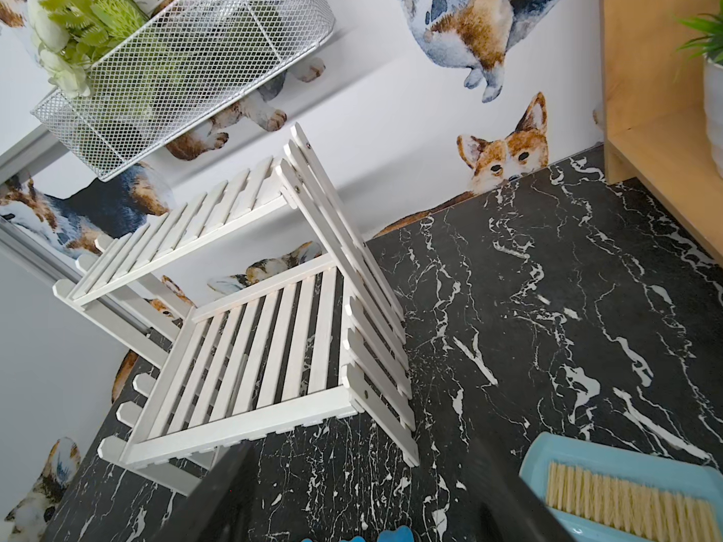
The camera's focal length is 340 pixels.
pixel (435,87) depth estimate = 0.538 meters
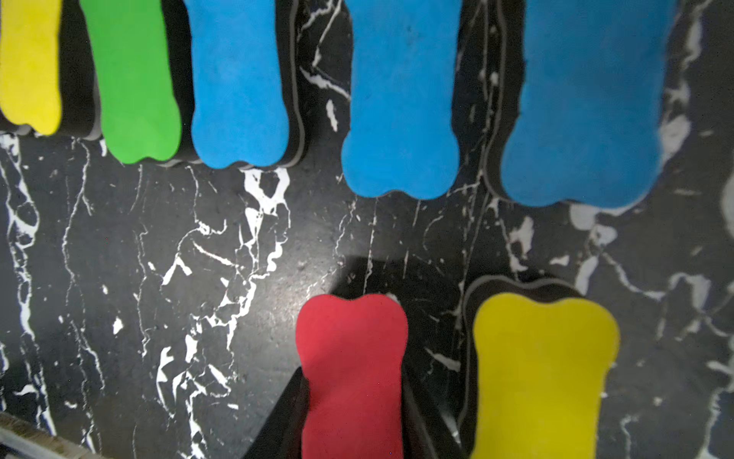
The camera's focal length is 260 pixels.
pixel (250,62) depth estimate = 0.088 meters
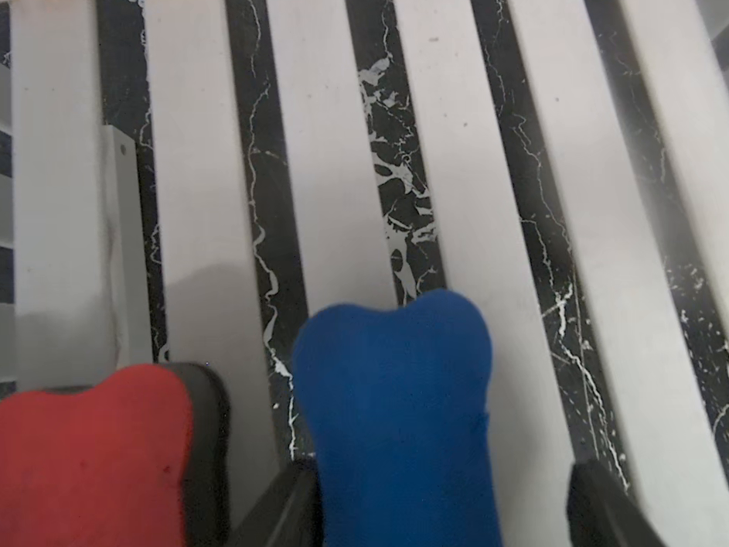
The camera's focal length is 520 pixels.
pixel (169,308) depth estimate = 0.120 meters
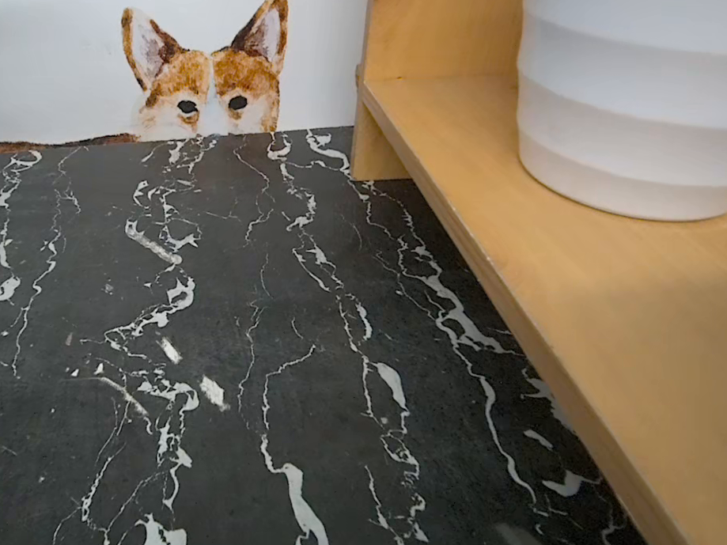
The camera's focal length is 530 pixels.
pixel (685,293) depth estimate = 0.222 meters
